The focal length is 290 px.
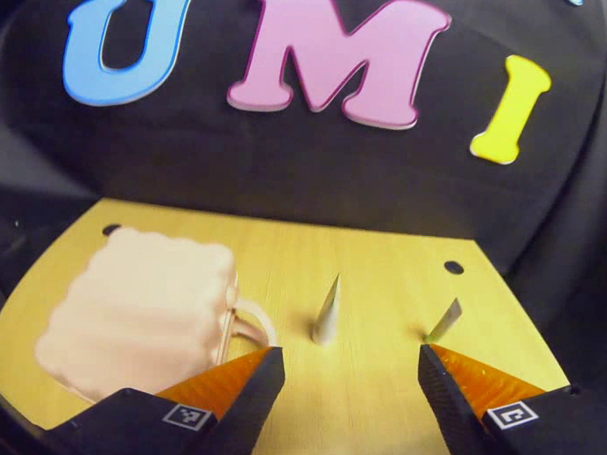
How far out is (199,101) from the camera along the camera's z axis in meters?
0.456

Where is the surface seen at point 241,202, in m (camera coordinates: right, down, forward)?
(-0.142, -0.063, 0.632)

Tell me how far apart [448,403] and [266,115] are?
53.0 cm

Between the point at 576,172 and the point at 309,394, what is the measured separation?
921 mm

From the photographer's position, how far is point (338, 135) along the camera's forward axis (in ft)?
1.675

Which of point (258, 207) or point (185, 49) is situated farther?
point (258, 207)

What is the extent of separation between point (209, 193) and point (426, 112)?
50.1 centimetres

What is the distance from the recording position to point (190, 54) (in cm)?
39.0

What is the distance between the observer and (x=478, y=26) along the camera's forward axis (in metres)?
0.321

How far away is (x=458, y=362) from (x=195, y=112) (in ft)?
1.846

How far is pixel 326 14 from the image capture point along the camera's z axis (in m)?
0.341

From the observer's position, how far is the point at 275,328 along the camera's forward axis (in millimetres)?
444

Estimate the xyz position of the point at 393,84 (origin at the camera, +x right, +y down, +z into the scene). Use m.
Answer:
(0.149, -0.287, 0.419)

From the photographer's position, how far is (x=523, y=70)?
365 millimetres

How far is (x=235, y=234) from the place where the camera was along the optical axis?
0.629m

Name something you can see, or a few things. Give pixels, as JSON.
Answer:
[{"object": "pale yellow wooden tabletop", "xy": [352, 445]}, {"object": "small pale pink ribbed suitcase", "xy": [143, 313]}, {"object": "slim greenish-grey tube", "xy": [443, 322]}, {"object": "slim whitish pointed tube", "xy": [326, 313]}]

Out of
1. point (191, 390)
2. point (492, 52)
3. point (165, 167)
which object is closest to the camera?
point (191, 390)
